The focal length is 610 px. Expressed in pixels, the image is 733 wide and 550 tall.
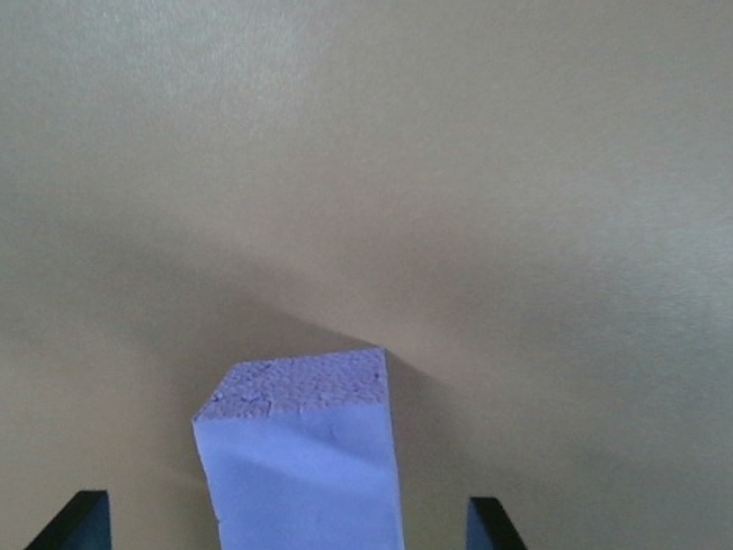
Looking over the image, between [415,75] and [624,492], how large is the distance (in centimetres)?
18.4

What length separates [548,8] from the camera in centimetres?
21.6

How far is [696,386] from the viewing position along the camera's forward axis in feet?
0.788

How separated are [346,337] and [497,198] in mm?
78

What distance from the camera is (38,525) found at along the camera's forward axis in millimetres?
259

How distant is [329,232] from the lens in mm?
232

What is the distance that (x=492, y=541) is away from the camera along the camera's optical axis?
12.7 centimetres

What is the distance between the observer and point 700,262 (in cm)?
23.1

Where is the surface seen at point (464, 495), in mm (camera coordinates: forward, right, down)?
(251, 40, 92)

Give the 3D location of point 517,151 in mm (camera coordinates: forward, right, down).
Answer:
(225, 54, -45)

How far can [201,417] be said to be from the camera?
0.617 ft

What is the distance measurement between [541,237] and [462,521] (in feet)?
0.400

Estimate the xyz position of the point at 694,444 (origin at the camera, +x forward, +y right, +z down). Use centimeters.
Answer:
(24.5, 12.9, 6.7)

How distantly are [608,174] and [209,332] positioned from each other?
162mm

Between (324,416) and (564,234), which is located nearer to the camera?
(324,416)

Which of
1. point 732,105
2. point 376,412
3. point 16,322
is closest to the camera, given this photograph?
point 376,412

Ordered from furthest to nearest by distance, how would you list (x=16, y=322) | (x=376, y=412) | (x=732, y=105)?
(x=16, y=322), (x=732, y=105), (x=376, y=412)

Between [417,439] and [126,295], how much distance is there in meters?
0.132

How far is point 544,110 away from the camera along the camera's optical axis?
222 millimetres

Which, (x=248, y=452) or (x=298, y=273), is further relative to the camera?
(x=298, y=273)

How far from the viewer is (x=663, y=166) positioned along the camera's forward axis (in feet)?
0.738

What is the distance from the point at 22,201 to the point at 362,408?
15.9 cm

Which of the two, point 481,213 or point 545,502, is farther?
point 545,502
